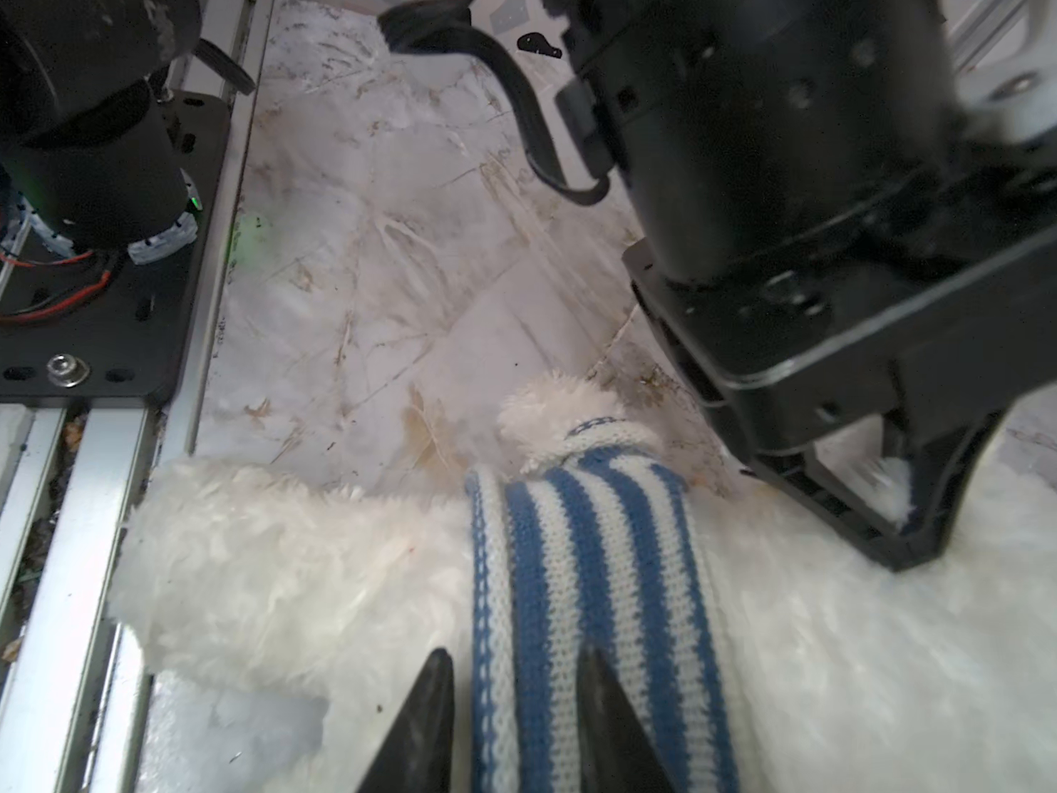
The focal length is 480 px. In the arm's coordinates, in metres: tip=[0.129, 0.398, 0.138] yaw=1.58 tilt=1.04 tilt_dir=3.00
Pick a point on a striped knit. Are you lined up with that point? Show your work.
Striped knit: pixel (586, 570)
Going straight down, the gripper lands at: (506, 672)
Offset right in the image ≈ 0.019 m
Offset up in the image ≈ 0.020 m
Image right, in the arm's axes = (cos(yaw), sin(yaw)) = (cos(1.58), sin(1.58)) = (-0.009, 1.000)
Image up, in the arm's axes = (-sin(yaw), cos(yaw)) = (-1.000, -0.009)
Move = offset right × image right + offset up × image up = 0.019 × (-0.009, 1.000) + 0.020 × (-1.000, -0.009) = (-0.020, 0.019) m
Goal = tip + move = (0.129, 0.398) + (-0.020, 0.019) = (0.109, 0.417) m
Length of the move = √((-0.020)² + 0.019²) = 0.028 m
Lined up (within 0.02 m)? 0.028 ≥ 0.02, so no
